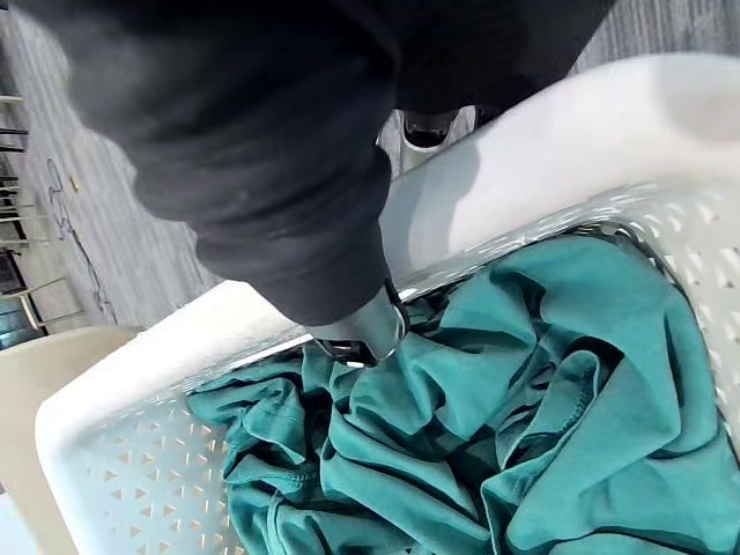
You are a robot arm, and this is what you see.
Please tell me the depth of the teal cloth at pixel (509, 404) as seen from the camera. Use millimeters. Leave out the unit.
144

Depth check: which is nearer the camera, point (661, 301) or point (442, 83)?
point (442, 83)

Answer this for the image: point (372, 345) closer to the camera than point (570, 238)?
Yes.

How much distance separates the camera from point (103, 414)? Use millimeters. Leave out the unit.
152

